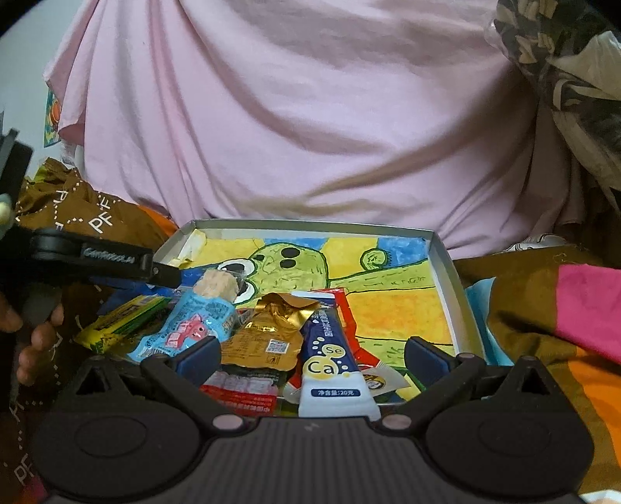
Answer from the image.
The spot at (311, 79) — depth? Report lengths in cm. The spot at (311, 79) sits about 33.2 cm away.
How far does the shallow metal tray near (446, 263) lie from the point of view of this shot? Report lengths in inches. Approximately 11.7 in.
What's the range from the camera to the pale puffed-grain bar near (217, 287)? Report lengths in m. Around 0.278 m.
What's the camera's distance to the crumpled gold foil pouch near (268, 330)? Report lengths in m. 0.204 m from the camera.
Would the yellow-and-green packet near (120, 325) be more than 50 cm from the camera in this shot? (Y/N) N
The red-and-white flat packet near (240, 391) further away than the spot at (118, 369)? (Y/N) Y
